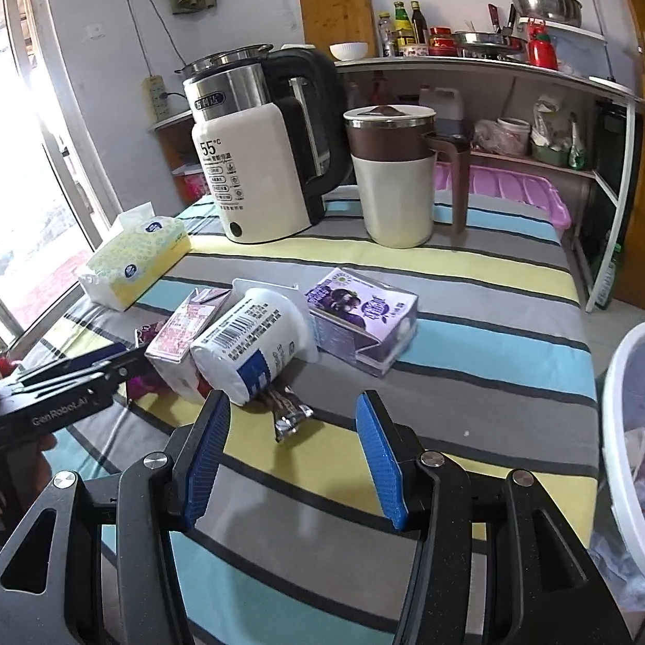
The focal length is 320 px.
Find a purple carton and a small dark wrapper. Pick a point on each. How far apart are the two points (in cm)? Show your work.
Purple carton: at (366, 320), depth ≈ 19.4 cm
Small dark wrapper: at (288, 409), depth ≈ 18.1 cm
Gap in the image plane ≈ 7.1 cm
Depth gap = 19.4 - 18.1 = 1.3 cm
Straight-line distance = √(gap in the image plane² + depth gap²) = √(7.1² + 1.3²) = 7.2 cm
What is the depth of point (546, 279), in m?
0.225
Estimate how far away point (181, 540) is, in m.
0.146
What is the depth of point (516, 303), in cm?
21.6
